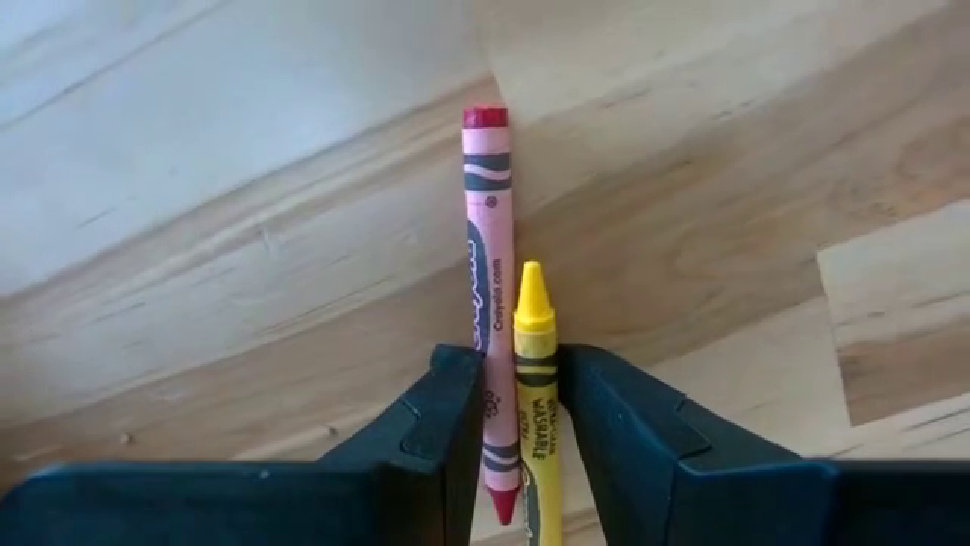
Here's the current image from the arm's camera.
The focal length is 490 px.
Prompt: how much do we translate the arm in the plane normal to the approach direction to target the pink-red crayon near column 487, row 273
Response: Left 10 mm / up 25 mm

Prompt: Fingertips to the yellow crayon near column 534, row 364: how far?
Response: 17 mm

